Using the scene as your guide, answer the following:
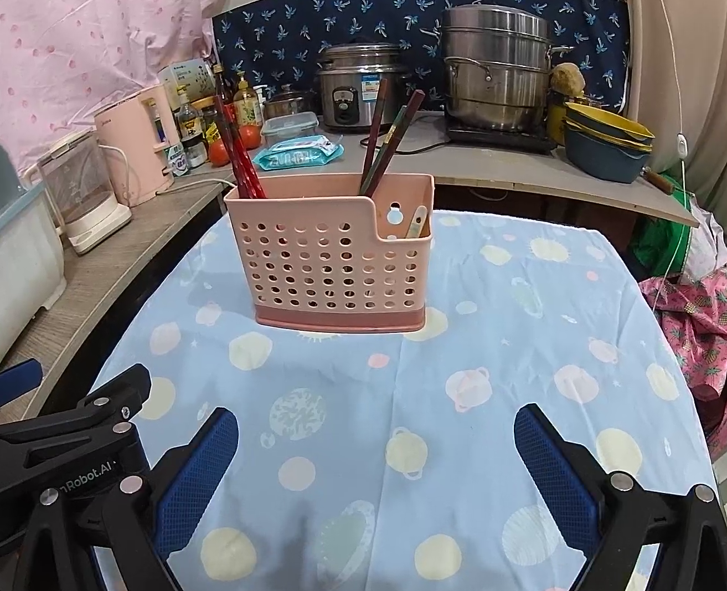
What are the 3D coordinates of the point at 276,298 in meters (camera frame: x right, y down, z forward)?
(-0.090, 0.002, 0.347)

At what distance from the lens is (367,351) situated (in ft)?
1.085

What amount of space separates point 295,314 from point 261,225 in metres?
0.103

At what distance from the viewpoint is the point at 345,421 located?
0.902 feet

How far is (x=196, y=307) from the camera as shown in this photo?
39.3 cm

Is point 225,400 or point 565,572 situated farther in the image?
point 225,400

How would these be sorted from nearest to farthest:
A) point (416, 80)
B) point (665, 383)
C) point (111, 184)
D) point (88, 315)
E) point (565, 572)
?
point (565, 572) → point (665, 383) → point (88, 315) → point (111, 184) → point (416, 80)

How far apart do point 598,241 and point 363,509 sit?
1.730 ft

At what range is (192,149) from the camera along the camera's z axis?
2.663 feet

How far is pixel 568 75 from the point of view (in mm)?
654

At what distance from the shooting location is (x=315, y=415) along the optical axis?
28.1cm

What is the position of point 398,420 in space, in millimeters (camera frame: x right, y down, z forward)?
(29, 104, 272)

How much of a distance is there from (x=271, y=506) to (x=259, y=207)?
0.798ft

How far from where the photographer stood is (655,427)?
223 millimetres

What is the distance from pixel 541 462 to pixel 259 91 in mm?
1295

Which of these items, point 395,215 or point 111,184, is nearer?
point 395,215

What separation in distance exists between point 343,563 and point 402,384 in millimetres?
163

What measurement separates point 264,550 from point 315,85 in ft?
4.310

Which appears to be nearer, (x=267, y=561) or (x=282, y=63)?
(x=267, y=561)

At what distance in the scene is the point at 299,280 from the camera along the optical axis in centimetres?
32.3

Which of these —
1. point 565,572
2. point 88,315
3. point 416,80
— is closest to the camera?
point 565,572

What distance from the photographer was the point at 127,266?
0.423 m

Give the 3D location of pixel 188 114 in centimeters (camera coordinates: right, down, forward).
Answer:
(-53.1, -55.3, 83.7)
